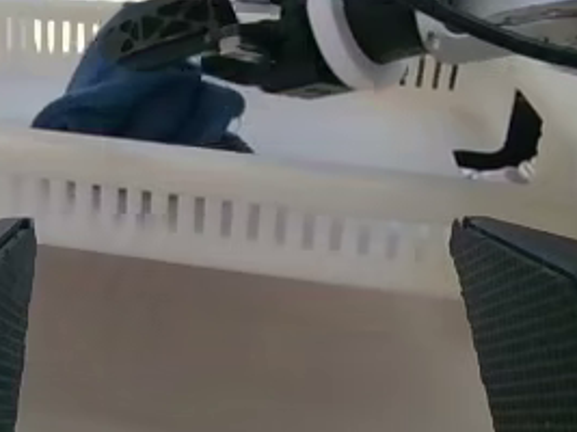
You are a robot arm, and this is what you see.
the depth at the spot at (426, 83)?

approx. 51.7 centimeters

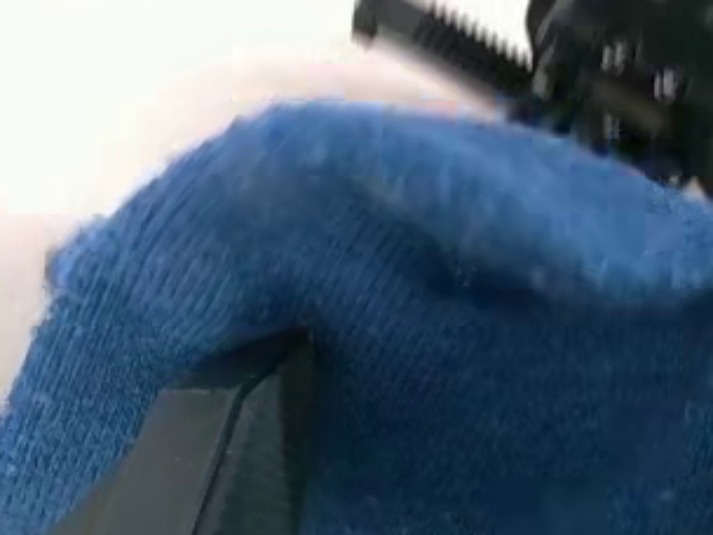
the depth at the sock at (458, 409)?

approx. 9.8 centimeters

